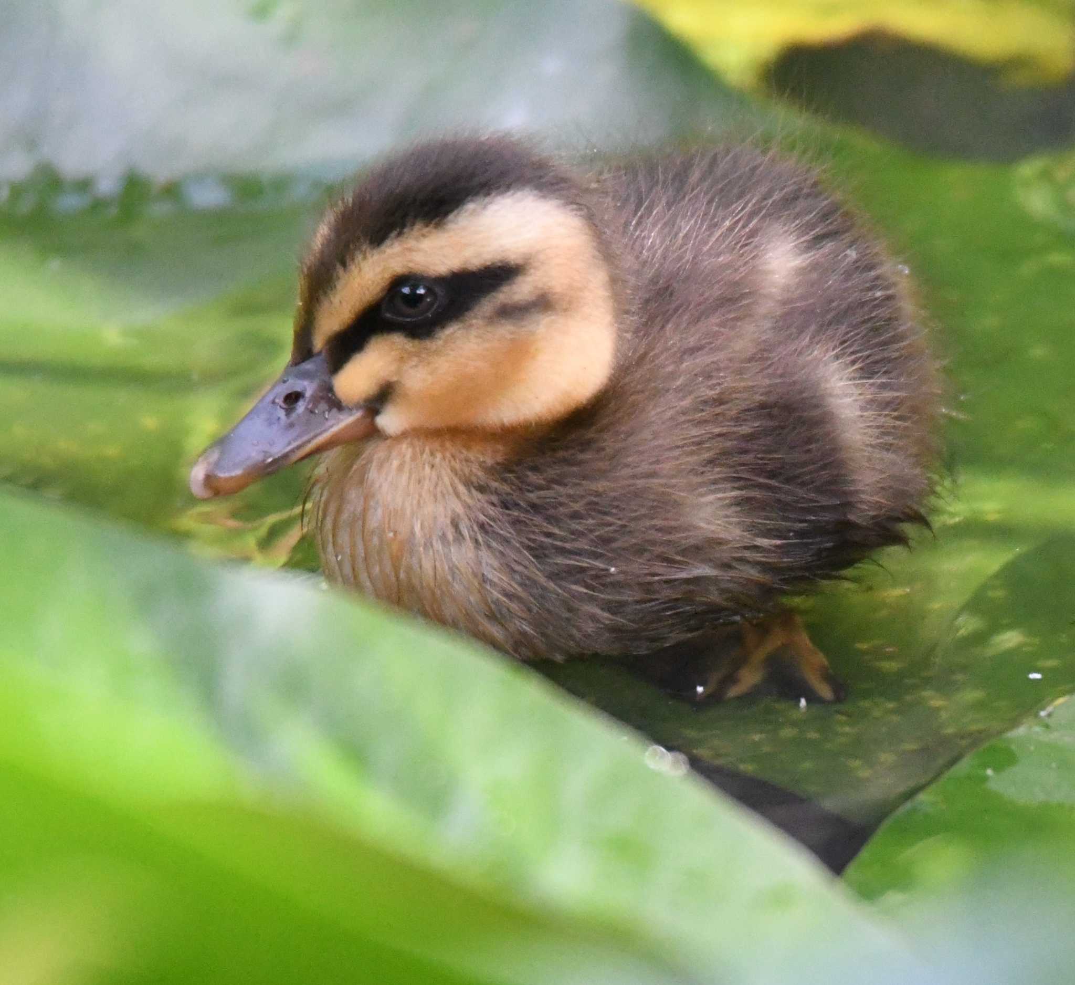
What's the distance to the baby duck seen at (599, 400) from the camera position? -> approx. 27.2 cm
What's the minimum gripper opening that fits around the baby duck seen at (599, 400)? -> approx. 5.6 cm
